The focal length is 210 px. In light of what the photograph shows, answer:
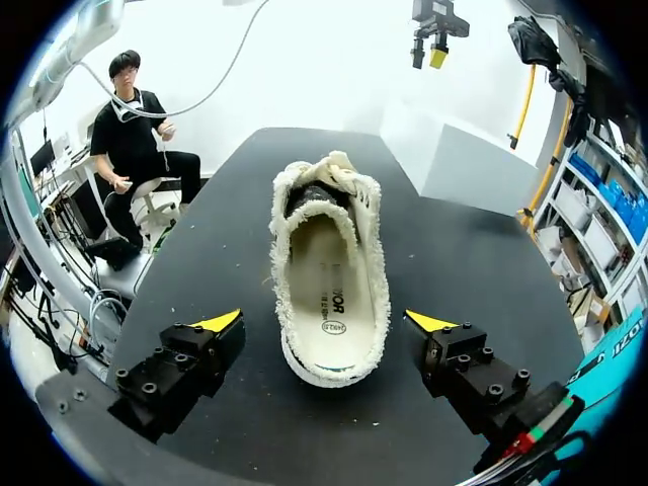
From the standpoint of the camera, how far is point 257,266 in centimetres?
21.3

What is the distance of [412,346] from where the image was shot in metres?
0.084

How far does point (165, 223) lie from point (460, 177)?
1.773 m

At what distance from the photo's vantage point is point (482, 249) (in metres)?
0.266

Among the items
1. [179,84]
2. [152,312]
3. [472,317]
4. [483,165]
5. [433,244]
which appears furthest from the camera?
[179,84]

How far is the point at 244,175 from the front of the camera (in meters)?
0.352

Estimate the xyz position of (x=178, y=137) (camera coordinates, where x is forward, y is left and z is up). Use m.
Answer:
(1.349, 1.252, 0.883)

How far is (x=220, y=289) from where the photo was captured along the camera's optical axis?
0.615 ft

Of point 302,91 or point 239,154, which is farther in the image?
point 302,91

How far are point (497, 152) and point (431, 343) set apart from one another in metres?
0.391

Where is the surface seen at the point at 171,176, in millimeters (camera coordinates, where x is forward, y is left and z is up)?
(1106, 1021, 425)

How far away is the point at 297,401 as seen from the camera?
0.124 m

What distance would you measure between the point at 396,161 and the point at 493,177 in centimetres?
23.5

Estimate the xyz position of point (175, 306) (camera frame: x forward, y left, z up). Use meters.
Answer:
(0.165, 0.147, -0.064)

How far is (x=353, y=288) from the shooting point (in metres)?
0.165

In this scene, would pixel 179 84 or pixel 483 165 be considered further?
pixel 179 84

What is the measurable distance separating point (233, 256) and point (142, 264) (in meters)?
0.825

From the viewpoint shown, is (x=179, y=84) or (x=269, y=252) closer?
(x=269, y=252)

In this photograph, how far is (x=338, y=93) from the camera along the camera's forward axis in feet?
4.037

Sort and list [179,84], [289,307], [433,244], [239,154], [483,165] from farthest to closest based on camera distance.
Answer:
1. [179,84]
2. [239,154]
3. [483,165]
4. [433,244]
5. [289,307]

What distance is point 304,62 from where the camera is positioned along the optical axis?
1058 millimetres

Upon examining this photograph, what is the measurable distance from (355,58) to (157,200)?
2038 millimetres

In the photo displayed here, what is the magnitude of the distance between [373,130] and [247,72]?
1.026 meters
